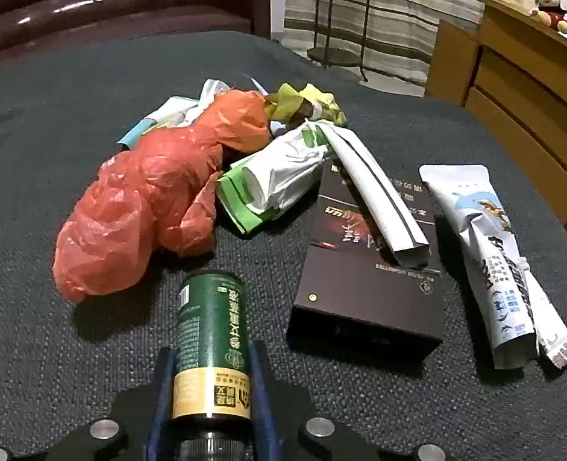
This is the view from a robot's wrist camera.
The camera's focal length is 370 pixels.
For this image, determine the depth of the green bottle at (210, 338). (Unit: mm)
103 millimetres
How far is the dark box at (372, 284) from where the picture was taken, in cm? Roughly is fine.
12 centimetres
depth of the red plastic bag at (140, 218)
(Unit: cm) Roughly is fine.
12 centimetres
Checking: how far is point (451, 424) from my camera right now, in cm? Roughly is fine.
11 centimetres
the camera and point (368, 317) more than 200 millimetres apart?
no
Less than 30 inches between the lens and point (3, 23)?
no
